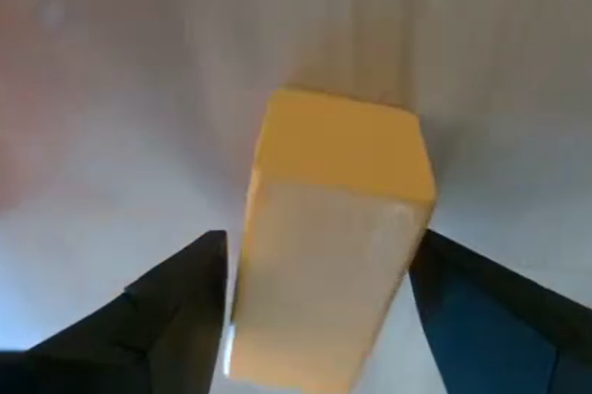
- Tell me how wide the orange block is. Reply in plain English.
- Best guess: 29 mm.
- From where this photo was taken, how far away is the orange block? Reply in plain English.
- Its depth is about 83 mm.
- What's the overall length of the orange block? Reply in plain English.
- I make the orange block about 64 mm.
